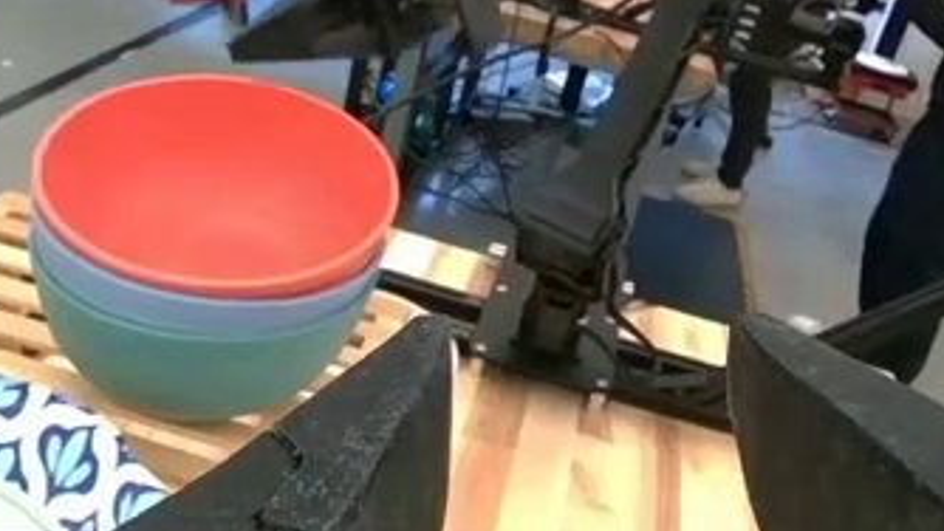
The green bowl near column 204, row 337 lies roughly 27.6 cm from the fingertips.
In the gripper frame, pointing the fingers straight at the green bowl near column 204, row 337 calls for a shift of 12.8 cm left and 11.6 cm down.
